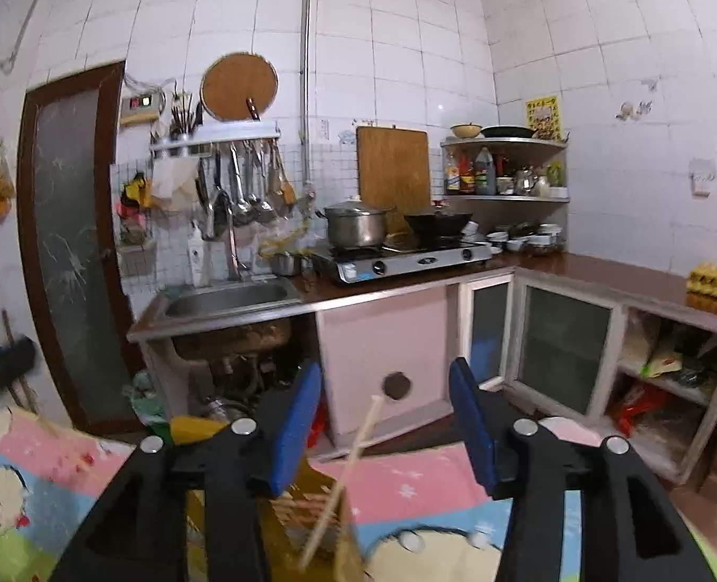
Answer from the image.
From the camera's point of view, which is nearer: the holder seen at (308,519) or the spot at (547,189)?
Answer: The holder seen at (308,519).
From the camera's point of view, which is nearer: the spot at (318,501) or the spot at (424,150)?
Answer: The spot at (318,501).
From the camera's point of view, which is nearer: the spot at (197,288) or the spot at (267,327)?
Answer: The spot at (267,327).
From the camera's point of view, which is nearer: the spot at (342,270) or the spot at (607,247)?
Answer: The spot at (342,270).
